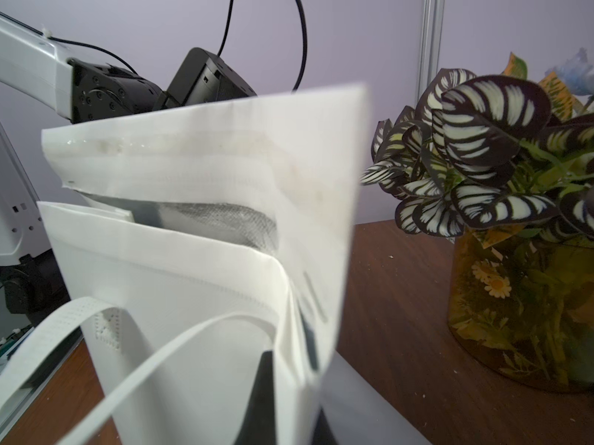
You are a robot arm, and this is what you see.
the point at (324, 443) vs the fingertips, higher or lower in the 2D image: Lower.
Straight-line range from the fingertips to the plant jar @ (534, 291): 11.0 inches.
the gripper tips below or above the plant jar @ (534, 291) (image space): Below.
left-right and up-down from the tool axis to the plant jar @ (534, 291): Right: 9.5 inches, down: 2.7 inches.
